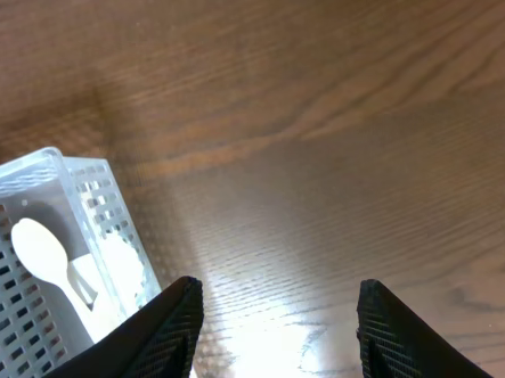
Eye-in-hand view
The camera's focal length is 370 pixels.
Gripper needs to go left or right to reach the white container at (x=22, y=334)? left
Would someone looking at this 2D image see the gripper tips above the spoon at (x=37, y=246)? no
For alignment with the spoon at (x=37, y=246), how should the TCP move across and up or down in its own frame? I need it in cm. left: 22, then down: 13
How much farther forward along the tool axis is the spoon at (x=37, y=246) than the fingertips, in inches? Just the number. 8
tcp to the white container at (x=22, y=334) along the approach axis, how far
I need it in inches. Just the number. 6
